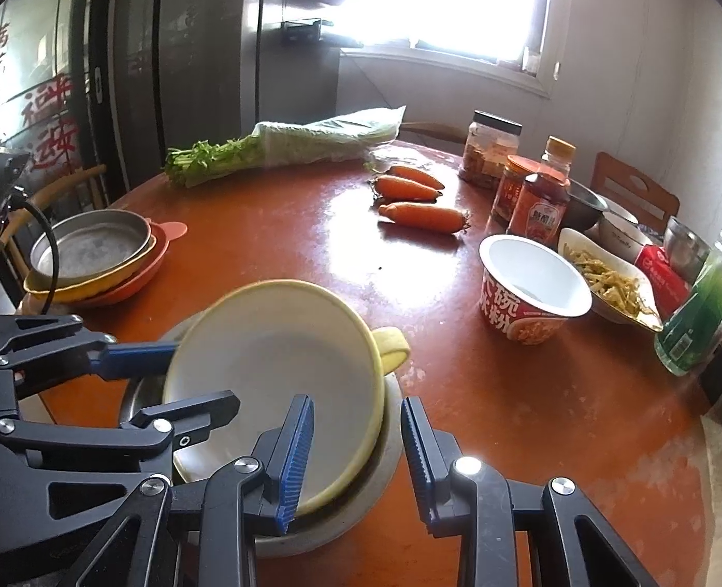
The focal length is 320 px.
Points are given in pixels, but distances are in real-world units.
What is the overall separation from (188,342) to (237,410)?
0.155ft

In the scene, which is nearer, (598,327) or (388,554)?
(388,554)

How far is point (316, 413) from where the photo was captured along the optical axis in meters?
0.14

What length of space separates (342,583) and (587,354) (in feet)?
0.92

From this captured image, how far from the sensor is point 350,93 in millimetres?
1288

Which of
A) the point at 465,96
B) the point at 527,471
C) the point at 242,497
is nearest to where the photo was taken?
the point at 242,497

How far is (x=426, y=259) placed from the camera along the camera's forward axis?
1.076 feet

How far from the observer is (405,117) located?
1287 mm

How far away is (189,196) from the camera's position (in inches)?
15.99

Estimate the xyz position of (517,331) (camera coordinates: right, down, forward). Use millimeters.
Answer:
(128, 29, 238)

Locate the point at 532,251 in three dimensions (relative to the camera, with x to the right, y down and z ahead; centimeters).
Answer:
(16.7, -4.4, 27.9)

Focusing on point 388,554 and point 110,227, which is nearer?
point 388,554

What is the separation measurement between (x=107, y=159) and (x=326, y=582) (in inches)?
76.38

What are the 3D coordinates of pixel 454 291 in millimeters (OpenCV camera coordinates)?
(88, -3, 292)

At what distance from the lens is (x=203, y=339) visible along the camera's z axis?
15.7 centimetres

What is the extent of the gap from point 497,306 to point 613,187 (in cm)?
116.1

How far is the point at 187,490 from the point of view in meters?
0.07

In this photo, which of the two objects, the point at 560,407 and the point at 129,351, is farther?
the point at 560,407

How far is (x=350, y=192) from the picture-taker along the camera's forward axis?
0.44 meters

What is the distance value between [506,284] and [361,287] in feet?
0.41

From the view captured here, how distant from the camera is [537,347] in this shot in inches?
9.75

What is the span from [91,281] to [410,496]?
0.27 m

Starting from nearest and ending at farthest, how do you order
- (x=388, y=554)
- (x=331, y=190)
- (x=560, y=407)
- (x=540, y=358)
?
1. (x=388, y=554)
2. (x=560, y=407)
3. (x=540, y=358)
4. (x=331, y=190)
